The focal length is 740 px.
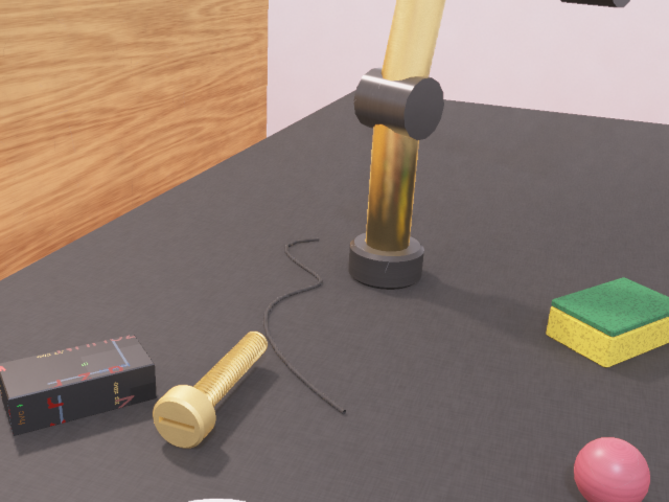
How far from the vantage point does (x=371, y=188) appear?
70.3 centimetres

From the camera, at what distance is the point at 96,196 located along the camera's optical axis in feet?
3.90

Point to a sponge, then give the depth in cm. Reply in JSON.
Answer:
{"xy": [610, 321], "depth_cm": 60.0}

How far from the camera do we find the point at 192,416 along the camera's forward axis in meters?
0.47

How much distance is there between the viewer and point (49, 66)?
103.4 cm

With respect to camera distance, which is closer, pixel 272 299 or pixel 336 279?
pixel 272 299

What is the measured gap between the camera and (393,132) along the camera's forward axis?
2.194 feet

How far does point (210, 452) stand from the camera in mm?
478

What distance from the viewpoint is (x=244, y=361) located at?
21.13 inches

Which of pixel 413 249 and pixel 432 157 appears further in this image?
pixel 432 157

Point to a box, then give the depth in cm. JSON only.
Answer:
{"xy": [75, 383], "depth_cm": 49.2}

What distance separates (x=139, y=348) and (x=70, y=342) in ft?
0.31

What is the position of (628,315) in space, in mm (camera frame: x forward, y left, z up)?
(612, -243, -53)

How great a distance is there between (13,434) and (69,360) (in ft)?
0.20

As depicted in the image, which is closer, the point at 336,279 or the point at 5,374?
the point at 5,374

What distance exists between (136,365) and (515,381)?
0.29 metres

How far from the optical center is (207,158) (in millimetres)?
1531

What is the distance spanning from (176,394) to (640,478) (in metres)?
0.28

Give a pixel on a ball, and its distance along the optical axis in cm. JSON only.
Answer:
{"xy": [612, 472], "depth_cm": 42.5}

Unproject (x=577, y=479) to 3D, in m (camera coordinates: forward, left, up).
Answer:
(0.442, -0.145, -0.136)
